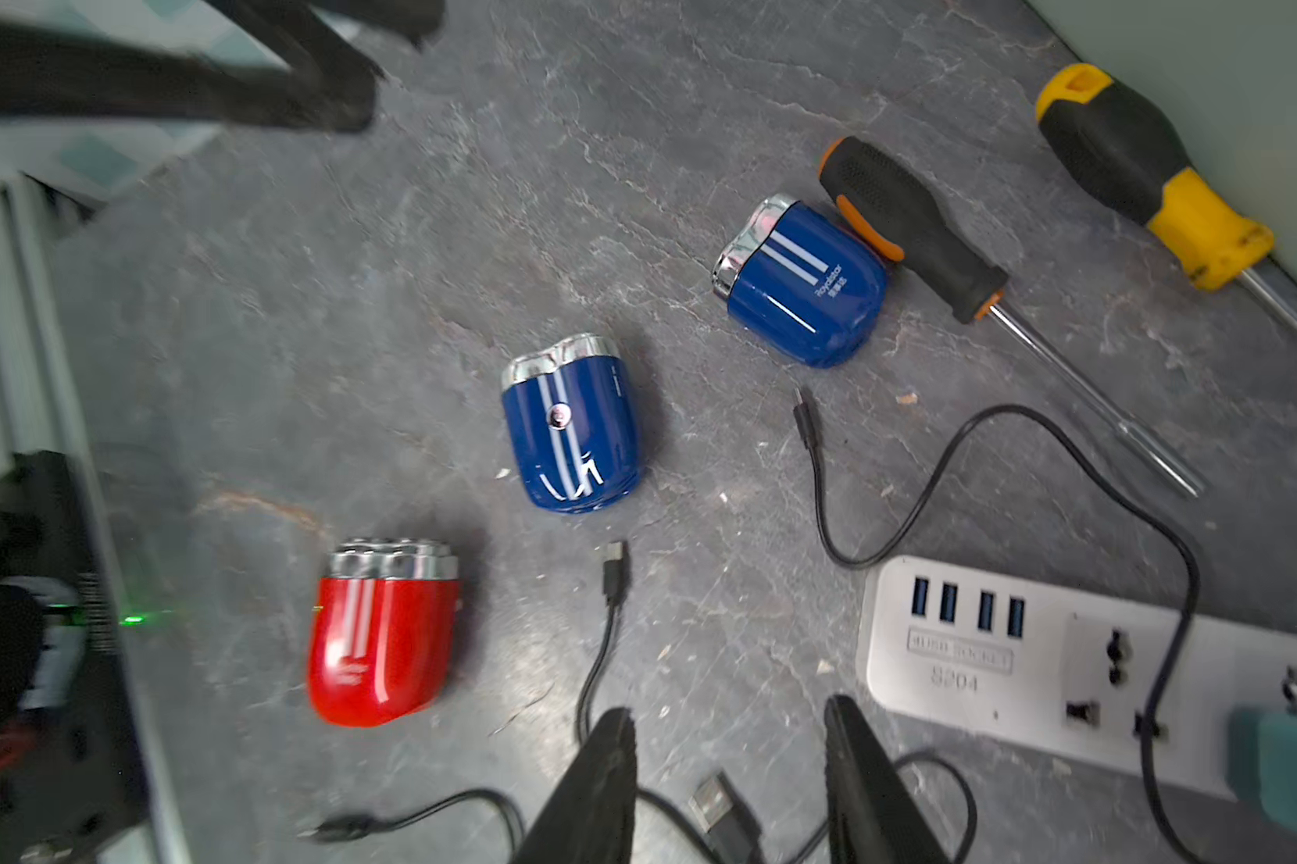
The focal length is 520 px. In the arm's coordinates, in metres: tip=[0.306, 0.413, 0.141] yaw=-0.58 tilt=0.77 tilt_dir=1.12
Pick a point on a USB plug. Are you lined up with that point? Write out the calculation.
USB plug: at (722, 798)
Going straight down, the gripper lands at: (765, 685)
Gap right in the image ≈ -0.017 m
Gap up in the image ≈ -0.038 m
Image right, in the arm's axes = (cos(yaw), sin(yaw)) = (cos(-0.58), sin(-0.58)) = (0.836, -0.548)
Image up, in the arm's axes = (-sin(yaw), cos(yaw)) = (0.548, 0.836)
Move = gap right · image right + gap up · image up = -0.017 · (0.836, -0.548) + (-0.038) · (0.548, 0.836) = (-0.035, -0.022) m
Target = tip + move = (0.306, 0.413) + (-0.035, -0.022) = (0.271, 0.391) m
Length of the move = √((-0.035)² + (-0.022)²) = 0.041 m
Lined up (within 0.02 m)? 0.041 ≥ 0.02, so no
